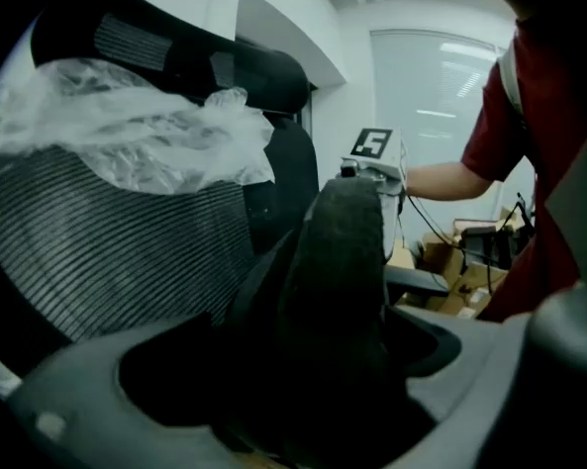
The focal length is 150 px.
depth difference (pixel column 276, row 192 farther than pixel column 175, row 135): 15.3 cm
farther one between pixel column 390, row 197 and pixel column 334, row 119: Pixel column 334, row 119
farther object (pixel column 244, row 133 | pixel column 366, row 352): Pixel column 244, row 133
